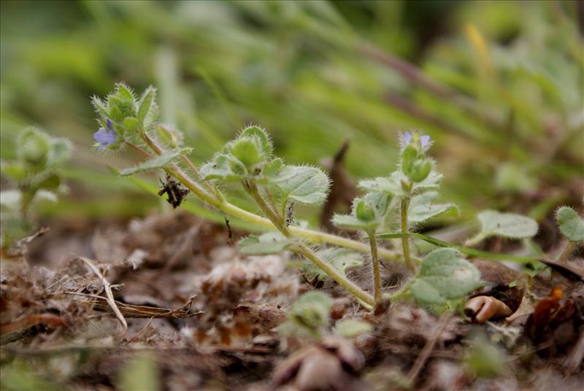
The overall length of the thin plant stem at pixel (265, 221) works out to 1.9 in.
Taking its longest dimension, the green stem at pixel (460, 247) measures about 1.0 in.
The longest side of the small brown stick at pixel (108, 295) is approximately 0.5 in.
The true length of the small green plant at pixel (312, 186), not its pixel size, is 2.8 in.
